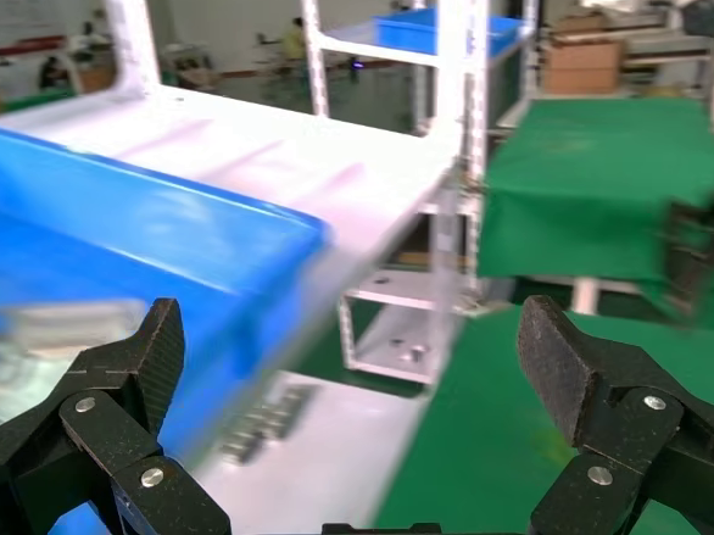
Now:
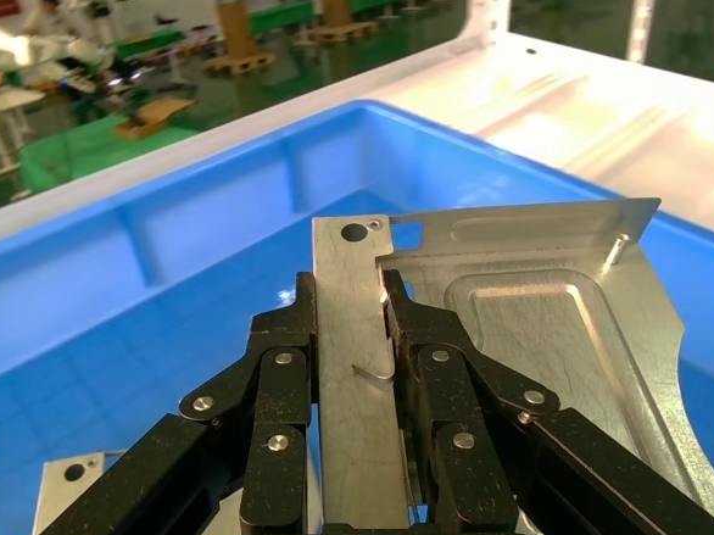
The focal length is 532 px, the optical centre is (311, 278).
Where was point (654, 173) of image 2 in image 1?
[249, 176]
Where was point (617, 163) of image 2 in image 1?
[218, 169]
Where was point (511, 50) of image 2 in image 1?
[163, 99]
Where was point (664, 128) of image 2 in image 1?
[267, 146]
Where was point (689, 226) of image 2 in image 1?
[182, 180]
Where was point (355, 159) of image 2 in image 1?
out of view
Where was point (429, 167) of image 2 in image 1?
[12, 168]
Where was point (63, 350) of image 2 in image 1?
out of view
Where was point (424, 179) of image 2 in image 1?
[12, 180]
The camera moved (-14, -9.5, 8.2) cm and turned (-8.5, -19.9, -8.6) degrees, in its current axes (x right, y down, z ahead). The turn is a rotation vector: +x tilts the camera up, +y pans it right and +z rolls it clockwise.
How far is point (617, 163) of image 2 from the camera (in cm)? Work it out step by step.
In image 1: (218, 169)
Lens distortion: small
Corrected for the turn = (218, 169) rotated by (8.5, 19.9, 8.6) degrees = (429, 83)
Parallax in x = 429 - 617 = -188 px
Pixels from centre = 429 - 311 = 118 px
Depth = (focal length * move right - pixels from centre * move ahead) / parallax = (532 * (-14) - 118 * 8.2) / (-188) = (-7448 - 967.6) / (-188) = -8415.6 / (-188) = 44.8 cm
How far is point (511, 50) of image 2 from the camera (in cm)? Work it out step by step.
In image 1: (163, 99)
Lens distortion: small
Corrected for the turn = (163, 99) rotated by (8.5, 19.9, 8.6) degrees = (383, 4)
Parallax in x = 383 - 511 = -128 px
Pixels from centre = 383 - 311 = 72 px
Depth = (focal length * move right - pixels from centre * move ahead) / parallax = (532 * (-14) - 72 * 8.2) / (-128) = (-7448 - 590.4) / (-128) = -8038.4 / (-128) = 62.8 cm
